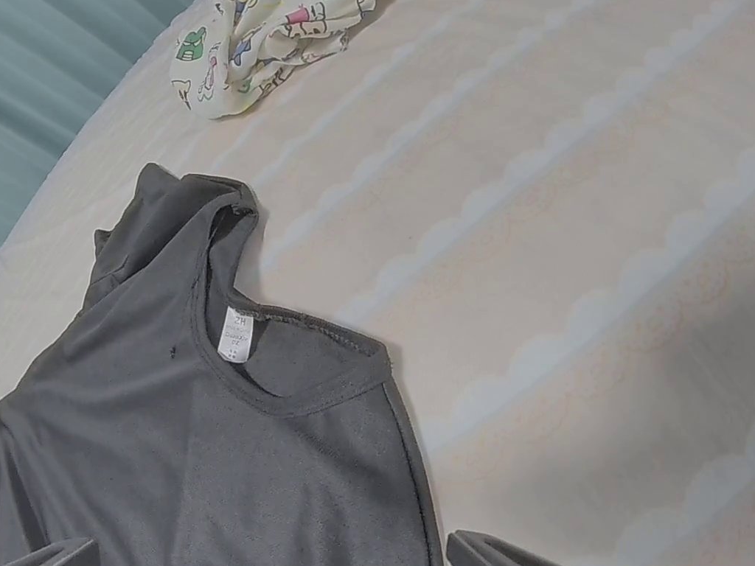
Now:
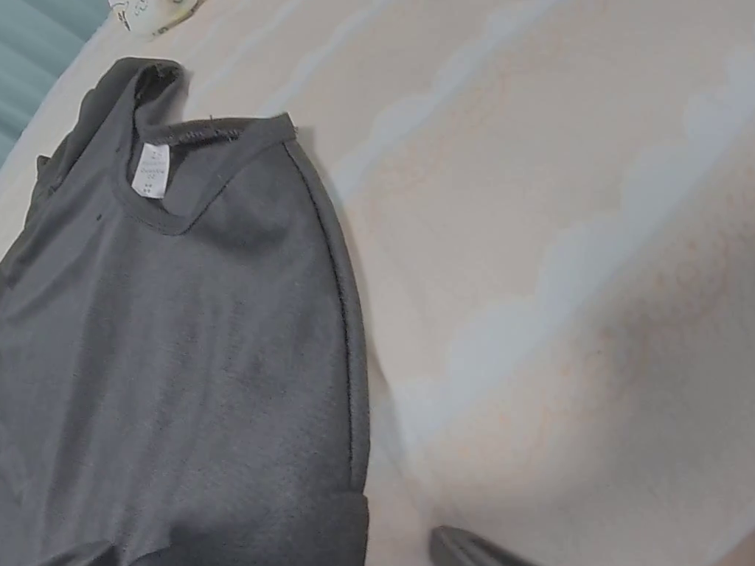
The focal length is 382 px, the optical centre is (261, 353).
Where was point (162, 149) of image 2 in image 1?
[246, 319]
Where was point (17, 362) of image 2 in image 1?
[89, 457]
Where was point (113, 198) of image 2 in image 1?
[190, 339]
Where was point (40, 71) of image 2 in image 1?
[84, 90]
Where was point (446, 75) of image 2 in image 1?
[513, 362]
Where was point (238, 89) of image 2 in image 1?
[317, 266]
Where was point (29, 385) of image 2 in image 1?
[107, 490]
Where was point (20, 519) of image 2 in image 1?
out of view
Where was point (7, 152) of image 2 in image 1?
[48, 168]
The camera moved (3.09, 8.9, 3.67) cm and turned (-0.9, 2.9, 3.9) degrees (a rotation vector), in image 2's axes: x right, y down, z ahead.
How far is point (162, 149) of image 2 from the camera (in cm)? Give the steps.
Same point in image 1: (246, 319)
Lens distortion: too large to triangulate
Depth by eye ≈ 19.2 cm
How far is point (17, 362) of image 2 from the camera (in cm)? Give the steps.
Same point in image 1: (89, 457)
Lens distortion: too large to triangulate
Depth by eye ≈ 26.7 cm
